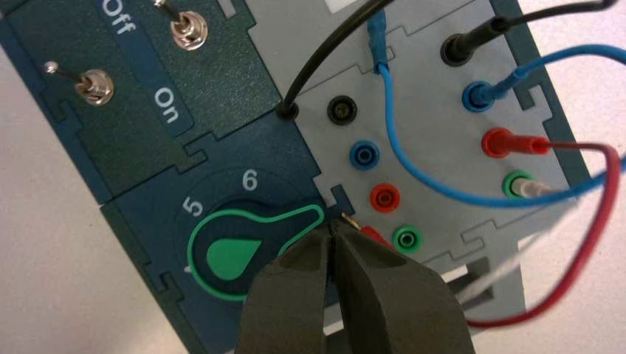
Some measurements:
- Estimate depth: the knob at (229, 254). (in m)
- 0.133 metres
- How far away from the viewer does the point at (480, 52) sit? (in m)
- 0.137 metres
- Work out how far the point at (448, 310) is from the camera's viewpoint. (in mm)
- 71 millimetres
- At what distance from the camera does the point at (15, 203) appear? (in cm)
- 25.5 centimetres
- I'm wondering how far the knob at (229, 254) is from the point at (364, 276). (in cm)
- 6.9 centimetres
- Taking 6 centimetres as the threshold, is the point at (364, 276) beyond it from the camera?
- yes
